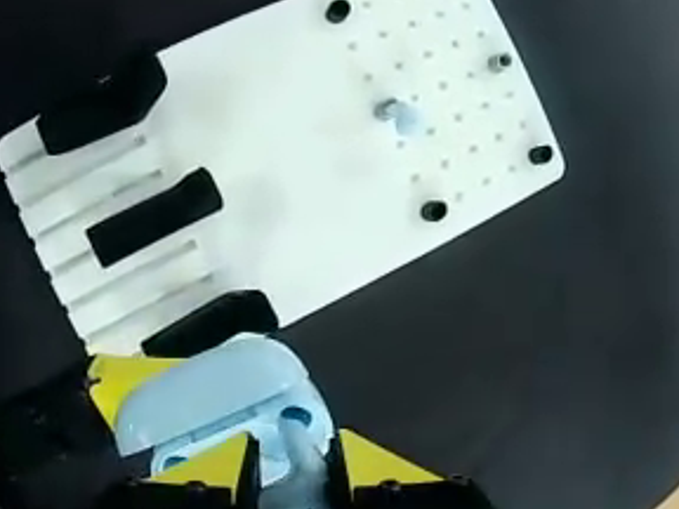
> ok so the open case at x=206, y=401 and the surface at x=562, y=446, which one is further away from the camera in this shot
Tell me briefly.
Looks like the surface at x=562, y=446.
> ok so the surface at x=378, y=15 and the surface at x=239, y=479, which one is further away from the camera in this shot
Tell me briefly.
Looks like the surface at x=378, y=15.
> Tell me the distance between the open case at x=206, y=401 and the surface at x=562, y=446. I need it in inches. Tell me briefly.
Just about 12.2 in.
> What's the z-distance of the surface at x=576, y=140 from the camera? I need it in inches. Tell me briefly.
About 11.8 in from the camera.
> what is distance between the surface at x=512, y=133 and the surface at x=576, y=140
I need it in inches. Tell me briefly.
About 2.3 in apart.
> Compute the depth of the surface at x=512, y=133 in camera coordinates. I need it in inches. Tell me briefly.
Roughly 11.1 in from the viewpoint.
> What's the depth to the surface at x=442, y=401? I need it in inches. Answer in a sentence.
The depth is 11.5 in.
> Range to the surface at x=491, y=154? I need it in inches. Tell me briefly.
Close to 11.0 in.
